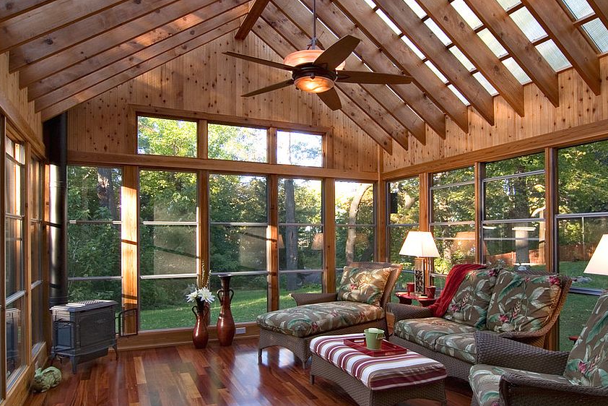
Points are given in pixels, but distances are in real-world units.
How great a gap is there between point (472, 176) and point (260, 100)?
2970 mm

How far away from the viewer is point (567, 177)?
4.27 metres

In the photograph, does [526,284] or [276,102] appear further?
[276,102]

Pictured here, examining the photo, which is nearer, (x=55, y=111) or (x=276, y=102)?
(x=55, y=111)

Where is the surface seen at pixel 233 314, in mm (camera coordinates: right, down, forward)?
(-936, 1486, 5871)

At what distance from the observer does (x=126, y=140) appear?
5.42m

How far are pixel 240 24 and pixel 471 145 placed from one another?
3342 millimetres

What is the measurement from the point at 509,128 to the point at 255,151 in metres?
3.18

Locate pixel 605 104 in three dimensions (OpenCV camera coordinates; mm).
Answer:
(2640, -862, 3885)

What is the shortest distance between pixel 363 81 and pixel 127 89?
10.8 feet

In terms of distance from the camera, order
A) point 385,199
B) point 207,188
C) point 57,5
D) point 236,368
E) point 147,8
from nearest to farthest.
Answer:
point 57,5
point 147,8
point 236,368
point 207,188
point 385,199

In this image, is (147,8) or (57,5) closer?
(57,5)

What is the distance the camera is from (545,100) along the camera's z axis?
443 cm

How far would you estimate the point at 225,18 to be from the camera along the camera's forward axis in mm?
5239

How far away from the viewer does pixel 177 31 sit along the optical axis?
14.7 feet

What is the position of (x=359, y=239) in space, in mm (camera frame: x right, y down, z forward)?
(855, 560, 6758)

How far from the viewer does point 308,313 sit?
461 cm

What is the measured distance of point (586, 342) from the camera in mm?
2534

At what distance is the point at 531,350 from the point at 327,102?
250 cm

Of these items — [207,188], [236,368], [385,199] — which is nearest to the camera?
[236,368]

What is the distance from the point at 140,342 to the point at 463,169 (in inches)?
177

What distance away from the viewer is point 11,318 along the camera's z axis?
351cm

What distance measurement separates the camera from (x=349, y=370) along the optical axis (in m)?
3.31
